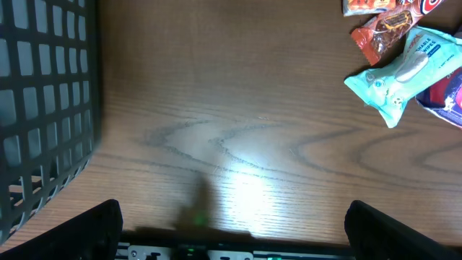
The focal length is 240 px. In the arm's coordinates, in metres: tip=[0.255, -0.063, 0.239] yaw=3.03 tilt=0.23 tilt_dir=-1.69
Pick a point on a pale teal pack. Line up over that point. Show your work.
Pale teal pack: pixel (387, 86)
Where the gripper would land: (231, 114)
Error right in the picture ≈ 0.193 m
Error up in the picture ≈ 0.045 m
Picture right, in the arm's axes = (cos(yaw), sin(yaw)) = (cos(3.03), sin(3.03)) = (-0.994, 0.111)
Picture up, in the arm's axes = (-sin(yaw), cos(yaw)) = (-0.111, -0.994)
Move = error right × picture right + error up × picture up = 0.193 × (-0.994, 0.111) + 0.045 × (-0.111, -0.994) = (-0.197, -0.023) m
New position = tip + move = (0.255, -0.063) + (-0.197, -0.023) = (0.058, -0.086) m
Distance to move = √((-0.197)² + (-0.023)²) = 0.198 m
Lined up to begin with (within 0.02 m)? 0.198 ≥ 0.02, so no
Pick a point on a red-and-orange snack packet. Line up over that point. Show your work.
Red-and-orange snack packet: pixel (384, 29)
Where the gripper would land: (231, 114)
Error right in the picture ≈ 0.190 m
Error up in the picture ≈ 0.114 m
Picture right, in the arm's axes = (cos(yaw), sin(yaw)) = (cos(3.03), sin(3.03)) = (-0.994, 0.111)
Picture up, in the arm's axes = (-sin(yaw), cos(yaw)) = (-0.111, -0.994)
Move = error right × picture right + error up × picture up = 0.190 × (-0.994, 0.111) + 0.114 × (-0.111, -0.994) = (-0.202, -0.092) m
New position = tip + move = (0.255, -0.063) + (-0.202, -0.092) = (0.053, -0.155) m
Distance to move = √((-0.202)² + (-0.092)²) = 0.222 m
Lined up to begin with (within 0.02 m)? 0.222 ≥ 0.02, so no
